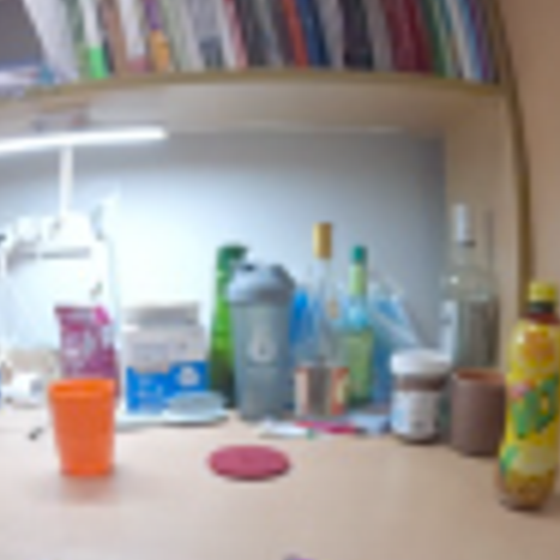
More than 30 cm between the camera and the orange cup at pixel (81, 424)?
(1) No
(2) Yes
2
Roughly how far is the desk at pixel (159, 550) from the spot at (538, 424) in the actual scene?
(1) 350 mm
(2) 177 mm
1
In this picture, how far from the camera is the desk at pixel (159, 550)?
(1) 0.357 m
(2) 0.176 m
1
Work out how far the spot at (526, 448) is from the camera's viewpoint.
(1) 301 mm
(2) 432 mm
2
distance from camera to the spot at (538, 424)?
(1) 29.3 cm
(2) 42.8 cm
2
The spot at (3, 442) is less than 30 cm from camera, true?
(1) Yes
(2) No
2
